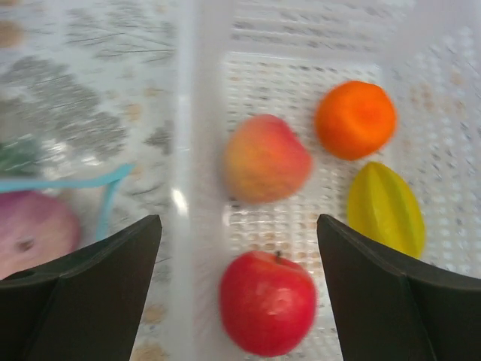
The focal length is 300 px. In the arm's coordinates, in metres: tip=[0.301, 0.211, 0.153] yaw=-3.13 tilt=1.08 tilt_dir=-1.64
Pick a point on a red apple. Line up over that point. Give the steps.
Red apple: pixel (267, 296)
Where the gripper would land: (217, 231)
Error right in the picture ≈ 0.029 m
Error up in the picture ≈ -0.046 m
Picture right, in the arm's axes = (cos(yaw), sin(yaw)) = (cos(-3.13), sin(-3.13)) = (-1.000, -0.012)
Picture up, in the arm's axes = (-sin(yaw), cos(yaw)) = (0.012, -1.000)
Move = error right × picture right + error up × picture up = 0.029 × (-1.000, -0.012) + (-0.046) × (0.012, -1.000) = (-0.030, 0.046) m
Target = tip + move = (0.301, 0.211) + (-0.030, 0.046) = (0.271, 0.257) m
Distance to move = √((-0.030)² + 0.046²) = 0.055 m
Lined up to begin with (within 0.02 m)? 0.055 ≥ 0.02, so no
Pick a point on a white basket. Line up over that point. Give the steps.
White basket: pixel (254, 56)
Where the gripper would land: (217, 231)
Error right in the picture ≈ 0.036 m
Error up in the picture ≈ 0.189 m
Picture right, in the arm's axes = (cos(yaw), sin(yaw)) = (cos(-3.13), sin(-3.13)) = (-1.000, -0.012)
Picture up, in the arm's axes = (-sin(yaw), cos(yaw)) = (0.012, -1.000)
Move = error right × picture right + error up × picture up = 0.036 × (-1.000, -0.012) + 0.189 × (0.012, -1.000) = (-0.034, -0.189) m
Target = tip + move = (0.301, 0.211) + (-0.034, -0.189) = (0.267, 0.022) m
Distance to move = √((-0.034)² + (-0.189)²) = 0.192 m
Lined up to begin with (within 0.02 m)? 0.192 ≥ 0.02, so no
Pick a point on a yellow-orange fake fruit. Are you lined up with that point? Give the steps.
Yellow-orange fake fruit: pixel (267, 165)
Where the gripper would land: (217, 231)
Error right in the picture ≈ 0.034 m
Error up in the picture ≈ 0.049 m
Picture right, in the arm's axes = (cos(yaw), sin(yaw)) = (cos(-3.13), sin(-3.13)) = (-1.000, -0.012)
Picture up, in the arm's axes = (-sin(yaw), cos(yaw)) = (0.012, -1.000)
Move = error right × picture right + error up × picture up = 0.034 × (-1.000, -0.012) + 0.049 × (0.012, -1.000) = (-0.033, -0.049) m
Target = tip + move = (0.301, 0.211) + (-0.033, -0.049) = (0.268, 0.162) m
Distance to move = √((-0.033)² + (-0.049)²) = 0.059 m
Lined up (within 0.02 m)? 0.059 ≥ 0.02, so no
